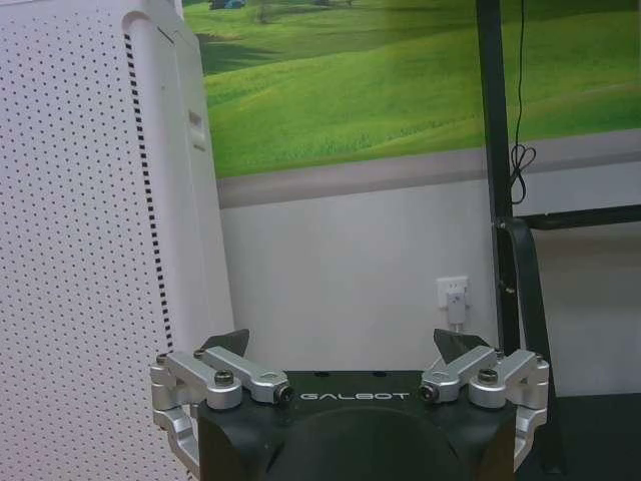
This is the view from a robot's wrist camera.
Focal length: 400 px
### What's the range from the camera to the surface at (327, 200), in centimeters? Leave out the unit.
109.4

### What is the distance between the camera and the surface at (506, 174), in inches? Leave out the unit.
36.9

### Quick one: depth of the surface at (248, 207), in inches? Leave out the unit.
43.6

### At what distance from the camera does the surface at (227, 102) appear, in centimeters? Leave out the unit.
108.3

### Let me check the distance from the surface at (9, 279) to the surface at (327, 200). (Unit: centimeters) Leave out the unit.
71.6

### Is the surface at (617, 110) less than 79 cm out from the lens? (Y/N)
N

